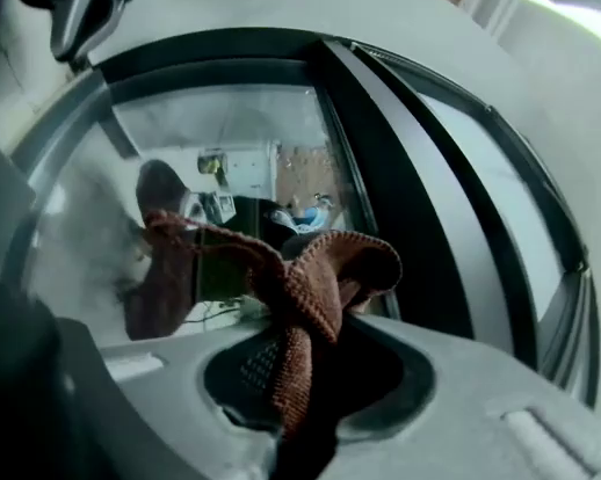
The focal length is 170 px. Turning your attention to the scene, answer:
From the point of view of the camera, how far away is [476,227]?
105 mm

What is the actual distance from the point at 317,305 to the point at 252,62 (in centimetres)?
62.1

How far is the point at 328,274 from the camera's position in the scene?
95 millimetres

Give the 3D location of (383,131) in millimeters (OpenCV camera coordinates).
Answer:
(88, -117, 154)

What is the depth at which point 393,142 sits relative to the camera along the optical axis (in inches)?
5.56

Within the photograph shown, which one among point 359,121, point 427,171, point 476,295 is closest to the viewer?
point 476,295

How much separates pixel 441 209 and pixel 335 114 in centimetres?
27.2

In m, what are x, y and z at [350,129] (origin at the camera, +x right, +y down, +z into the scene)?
(0.074, -0.169, 0.228)

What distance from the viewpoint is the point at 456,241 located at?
98 millimetres

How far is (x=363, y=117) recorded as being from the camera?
0.188m

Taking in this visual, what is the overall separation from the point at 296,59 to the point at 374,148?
0.463 metres

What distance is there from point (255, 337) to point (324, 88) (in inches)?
18.72

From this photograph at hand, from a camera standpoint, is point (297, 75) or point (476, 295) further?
point (297, 75)

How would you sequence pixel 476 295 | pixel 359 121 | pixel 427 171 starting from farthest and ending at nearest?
pixel 359 121 → pixel 427 171 → pixel 476 295

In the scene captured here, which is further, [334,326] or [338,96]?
[338,96]

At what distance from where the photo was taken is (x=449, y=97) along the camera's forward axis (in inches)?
14.86

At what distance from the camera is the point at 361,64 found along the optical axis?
0.746 feet

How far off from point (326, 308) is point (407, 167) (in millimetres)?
136

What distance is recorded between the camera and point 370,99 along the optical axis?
16.4 cm

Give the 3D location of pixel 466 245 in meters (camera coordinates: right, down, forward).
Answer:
(0.124, 0.007, 0.098)

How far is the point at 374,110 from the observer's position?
0.533 ft

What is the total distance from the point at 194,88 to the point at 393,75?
590mm

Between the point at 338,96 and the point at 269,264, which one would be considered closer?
the point at 269,264
